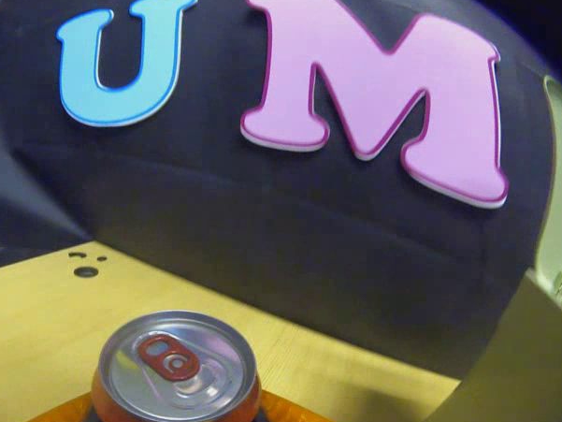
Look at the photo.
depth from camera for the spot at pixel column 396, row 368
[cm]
47.5 centimeters

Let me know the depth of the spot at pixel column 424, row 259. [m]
0.394 meters

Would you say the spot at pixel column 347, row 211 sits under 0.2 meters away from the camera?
no

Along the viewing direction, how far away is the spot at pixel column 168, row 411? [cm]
6.8 centimeters

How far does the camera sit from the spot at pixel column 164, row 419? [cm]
6.5 centimeters

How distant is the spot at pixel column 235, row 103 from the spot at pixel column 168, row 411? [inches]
16.4 inches

